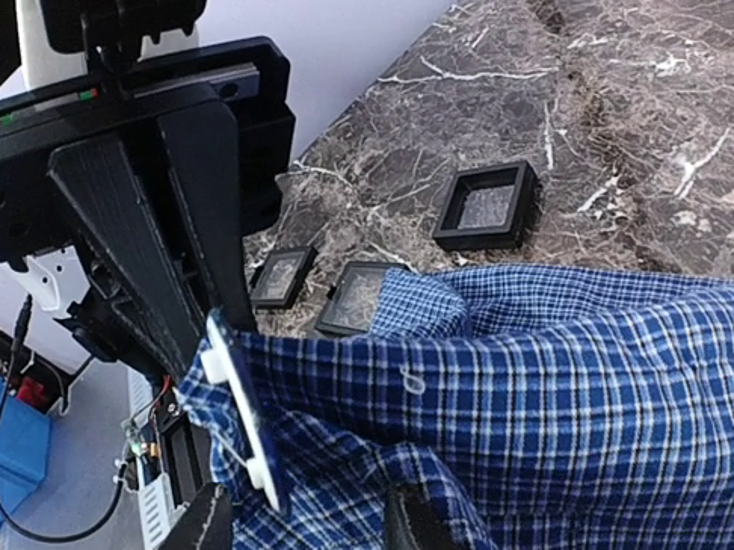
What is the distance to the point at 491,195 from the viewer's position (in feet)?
1.32

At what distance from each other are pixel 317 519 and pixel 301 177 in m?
0.56

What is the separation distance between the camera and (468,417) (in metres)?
0.11

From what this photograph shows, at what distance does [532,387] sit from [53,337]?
0.78 meters

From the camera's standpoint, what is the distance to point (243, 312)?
11.3 centimetres

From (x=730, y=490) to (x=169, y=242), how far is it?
16.0 centimetres

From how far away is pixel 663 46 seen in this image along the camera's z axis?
371 millimetres

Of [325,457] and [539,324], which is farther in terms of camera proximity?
[539,324]

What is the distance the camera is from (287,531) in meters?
0.11

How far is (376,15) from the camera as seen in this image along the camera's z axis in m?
0.69

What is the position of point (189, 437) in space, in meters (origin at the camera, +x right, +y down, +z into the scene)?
(-0.168, 0.159, 0.464)

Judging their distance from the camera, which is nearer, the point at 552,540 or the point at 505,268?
the point at 552,540

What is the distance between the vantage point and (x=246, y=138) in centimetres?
15.2

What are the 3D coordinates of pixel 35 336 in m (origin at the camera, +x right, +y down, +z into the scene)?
(-0.505, 0.102, 0.677)

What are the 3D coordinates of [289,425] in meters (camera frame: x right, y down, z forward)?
(-0.016, 0.032, 0.107)

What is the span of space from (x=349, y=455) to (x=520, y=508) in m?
0.04

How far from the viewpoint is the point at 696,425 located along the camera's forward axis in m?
0.11

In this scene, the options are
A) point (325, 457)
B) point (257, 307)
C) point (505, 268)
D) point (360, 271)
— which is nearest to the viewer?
point (325, 457)

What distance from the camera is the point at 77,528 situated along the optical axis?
478mm

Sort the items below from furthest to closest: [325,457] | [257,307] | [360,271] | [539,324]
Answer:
[257,307]
[360,271]
[539,324]
[325,457]

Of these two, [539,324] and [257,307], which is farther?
[257,307]

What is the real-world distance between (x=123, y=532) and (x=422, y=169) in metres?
0.46

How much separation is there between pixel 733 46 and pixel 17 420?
0.94m
